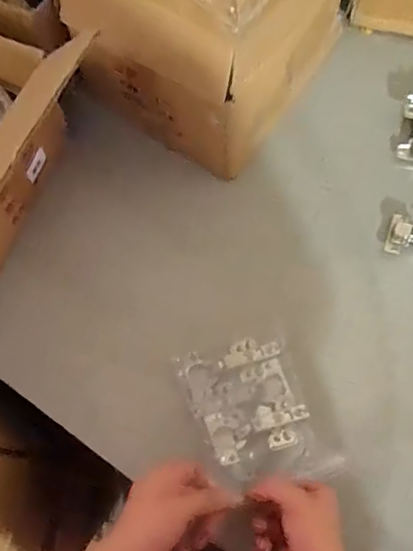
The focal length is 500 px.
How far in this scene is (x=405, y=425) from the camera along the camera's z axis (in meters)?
0.513

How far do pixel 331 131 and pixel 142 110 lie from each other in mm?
247

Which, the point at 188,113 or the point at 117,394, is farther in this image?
the point at 188,113

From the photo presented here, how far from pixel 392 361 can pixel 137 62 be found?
0.447 metres

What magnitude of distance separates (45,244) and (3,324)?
114 millimetres

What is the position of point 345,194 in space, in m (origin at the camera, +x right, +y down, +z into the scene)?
(0.181, -0.099, 0.669)

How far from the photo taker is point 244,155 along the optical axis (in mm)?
668

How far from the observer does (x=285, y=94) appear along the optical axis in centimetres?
68.9

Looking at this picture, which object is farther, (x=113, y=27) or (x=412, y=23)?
(x=412, y=23)

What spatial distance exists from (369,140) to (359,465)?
0.426 meters

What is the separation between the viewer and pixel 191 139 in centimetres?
64.9

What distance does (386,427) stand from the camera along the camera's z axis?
0.513 m

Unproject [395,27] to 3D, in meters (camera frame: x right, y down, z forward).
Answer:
(0.274, -0.348, 0.791)

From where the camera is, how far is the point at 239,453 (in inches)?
18.85

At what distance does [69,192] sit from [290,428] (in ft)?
1.354

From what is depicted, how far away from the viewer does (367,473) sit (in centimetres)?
49.1

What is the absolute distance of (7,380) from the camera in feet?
1.828

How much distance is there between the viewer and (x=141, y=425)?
51.9cm

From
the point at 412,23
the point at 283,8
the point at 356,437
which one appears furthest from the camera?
the point at 412,23

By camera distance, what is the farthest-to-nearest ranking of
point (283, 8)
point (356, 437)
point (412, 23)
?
1. point (412, 23)
2. point (283, 8)
3. point (356, 437)

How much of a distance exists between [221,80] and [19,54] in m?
0.371

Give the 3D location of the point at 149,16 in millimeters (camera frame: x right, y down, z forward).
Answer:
(-58, -259, 567)

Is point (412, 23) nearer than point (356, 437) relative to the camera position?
No
